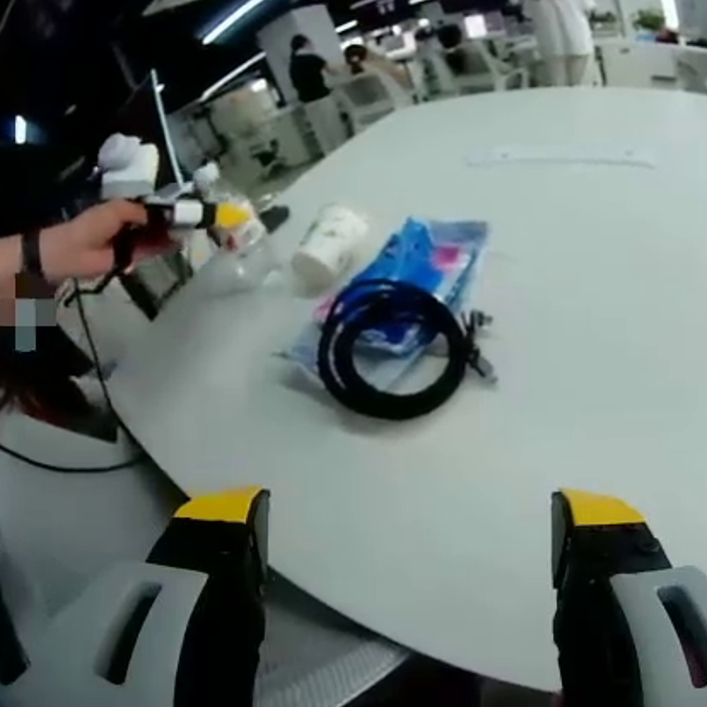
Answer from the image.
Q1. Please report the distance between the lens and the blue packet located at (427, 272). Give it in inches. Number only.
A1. 13

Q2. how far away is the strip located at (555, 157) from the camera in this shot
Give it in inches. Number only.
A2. 18

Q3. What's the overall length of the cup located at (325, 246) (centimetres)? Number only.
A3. 10

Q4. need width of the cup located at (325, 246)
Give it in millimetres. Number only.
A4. 60

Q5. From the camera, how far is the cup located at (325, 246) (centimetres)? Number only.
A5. 38

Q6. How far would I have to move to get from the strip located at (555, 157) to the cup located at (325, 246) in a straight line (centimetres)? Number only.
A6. 37

